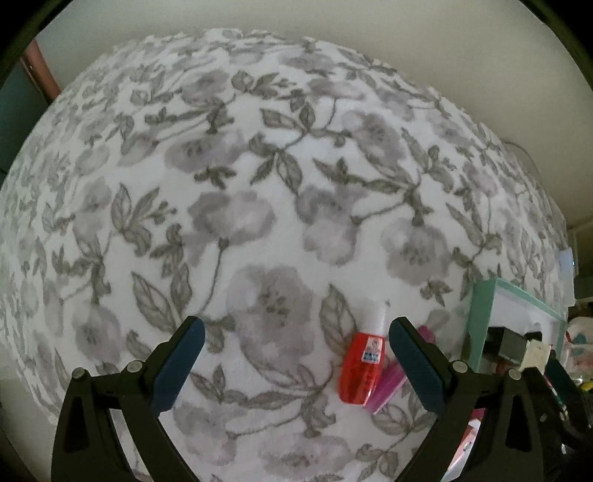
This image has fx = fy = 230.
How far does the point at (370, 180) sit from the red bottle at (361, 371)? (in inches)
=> 6.0 inches
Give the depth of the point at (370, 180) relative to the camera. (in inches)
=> 7.3 inches
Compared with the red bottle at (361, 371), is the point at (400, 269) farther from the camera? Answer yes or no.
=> yes
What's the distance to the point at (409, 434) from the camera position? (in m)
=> 0.140 meters
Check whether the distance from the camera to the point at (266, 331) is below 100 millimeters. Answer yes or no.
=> no
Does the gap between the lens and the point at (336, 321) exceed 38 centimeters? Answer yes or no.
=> no
